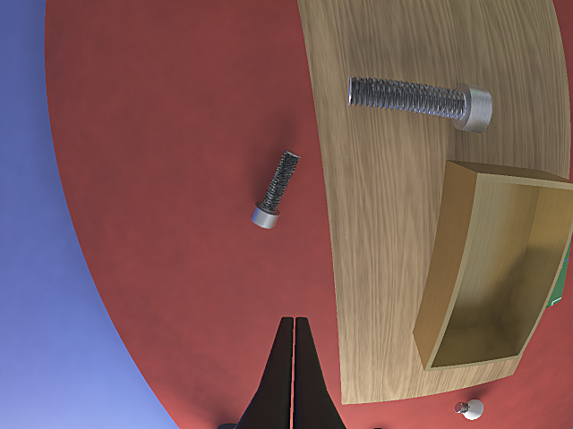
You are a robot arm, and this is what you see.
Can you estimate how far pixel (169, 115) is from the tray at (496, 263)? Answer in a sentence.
Between the tray at (496, 263) and pixel (169, 115), the distance is 0.286 metres.
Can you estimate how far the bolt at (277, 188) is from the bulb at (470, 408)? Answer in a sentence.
Between the bulb at (470, 408) and the bolt at (277, 188), the distance is 0.340 metres.
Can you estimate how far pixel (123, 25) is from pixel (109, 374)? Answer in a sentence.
Between pixel (109, 374) and pixel (123, 25), the distance is 0.510 metres.
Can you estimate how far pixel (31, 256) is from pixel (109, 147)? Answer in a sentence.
Between pixel (109, 147) and pixel (31, 256), the distance is 0.231 metres.
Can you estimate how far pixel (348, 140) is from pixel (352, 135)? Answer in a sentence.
Between pixel (352, 135) and pixel (348, 140), the distance is 0.004 metres.
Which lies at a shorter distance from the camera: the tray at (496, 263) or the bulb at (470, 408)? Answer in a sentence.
Of the tray at (496, 263) and the bulb at (470, 408), the camera is closer to the tray.
